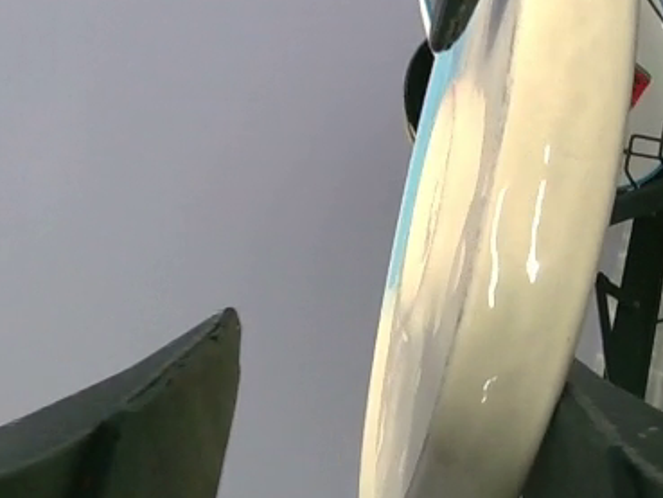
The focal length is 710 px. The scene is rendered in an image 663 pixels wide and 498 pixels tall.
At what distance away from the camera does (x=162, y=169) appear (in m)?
0.54

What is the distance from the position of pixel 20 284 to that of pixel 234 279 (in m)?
0.14

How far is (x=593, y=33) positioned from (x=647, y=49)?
40.8cm

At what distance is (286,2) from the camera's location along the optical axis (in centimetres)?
61.0

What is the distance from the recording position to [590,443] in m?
0.09

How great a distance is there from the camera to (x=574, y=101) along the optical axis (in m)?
0.10

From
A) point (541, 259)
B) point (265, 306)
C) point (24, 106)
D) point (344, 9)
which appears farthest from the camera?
point (344, 9)

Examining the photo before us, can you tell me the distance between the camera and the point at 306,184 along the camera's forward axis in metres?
0.58

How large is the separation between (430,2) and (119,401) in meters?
0.32

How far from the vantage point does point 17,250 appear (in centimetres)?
48.2

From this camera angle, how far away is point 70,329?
0.49 metres

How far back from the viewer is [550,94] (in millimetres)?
98

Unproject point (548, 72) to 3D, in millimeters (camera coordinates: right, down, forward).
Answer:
(31, -25, 99)

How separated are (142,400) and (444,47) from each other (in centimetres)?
9.5

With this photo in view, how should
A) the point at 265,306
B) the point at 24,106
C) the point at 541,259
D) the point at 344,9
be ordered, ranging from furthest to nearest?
the point at 344,9 > the point at 265,306 > the point at 24,106 > the point at 541,259

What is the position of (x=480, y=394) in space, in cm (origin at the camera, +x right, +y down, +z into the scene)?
(2.2, 2.2, 10.2)

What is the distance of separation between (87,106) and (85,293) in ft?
0.44

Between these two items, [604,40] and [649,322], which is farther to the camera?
[649,322]

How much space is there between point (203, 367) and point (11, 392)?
38.8cm

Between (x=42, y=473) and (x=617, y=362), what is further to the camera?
(x=617, y=362)

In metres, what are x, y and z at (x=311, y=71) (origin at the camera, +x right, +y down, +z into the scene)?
(-0.016, -0.152, 0.608)

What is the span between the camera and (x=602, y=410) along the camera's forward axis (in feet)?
0.30

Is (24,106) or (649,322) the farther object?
(649,322)
